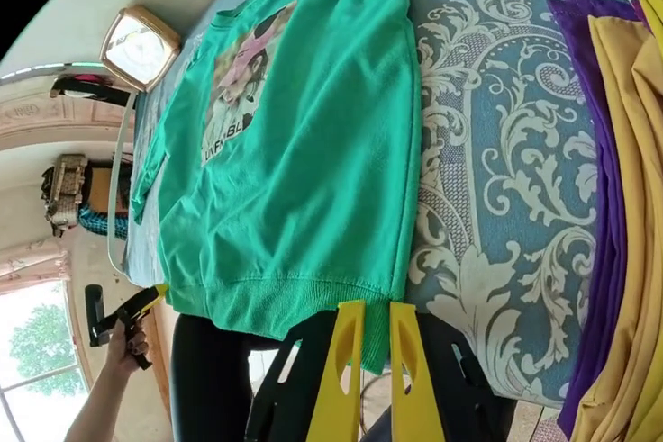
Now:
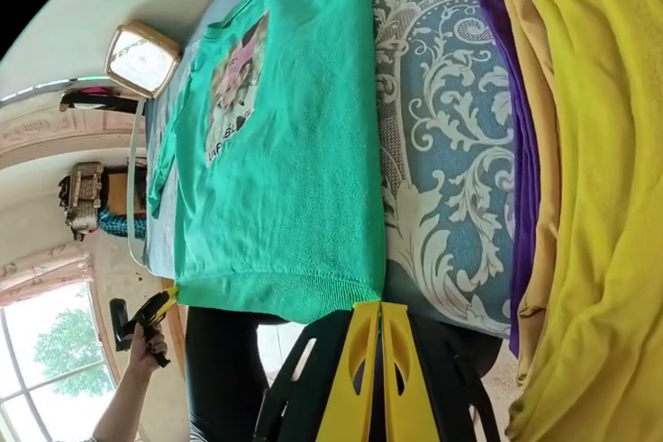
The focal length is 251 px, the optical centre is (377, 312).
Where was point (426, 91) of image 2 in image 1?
[504, 142]
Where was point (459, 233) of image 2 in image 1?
[530, 316]
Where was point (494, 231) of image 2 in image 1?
[564, 317]
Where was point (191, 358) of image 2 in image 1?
[179, 392]
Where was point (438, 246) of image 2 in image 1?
[506, 326]
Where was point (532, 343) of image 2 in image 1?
[589, 431]
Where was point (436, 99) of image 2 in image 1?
[515, 155]
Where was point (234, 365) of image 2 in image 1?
[228, 402]
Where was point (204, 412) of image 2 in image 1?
out of view
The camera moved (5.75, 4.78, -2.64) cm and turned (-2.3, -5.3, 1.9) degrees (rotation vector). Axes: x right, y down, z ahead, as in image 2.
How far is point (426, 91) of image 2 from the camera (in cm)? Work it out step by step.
Match in image 1: (504, 142)
Lens distortion: too large to triangulate
Estimated depth ≈ 15.3 cm
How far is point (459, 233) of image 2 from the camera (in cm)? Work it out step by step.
Match in image 1: (530, 316)
Lens distortion: too large to triangulate
Estimated depth ≈ 16.6 cm
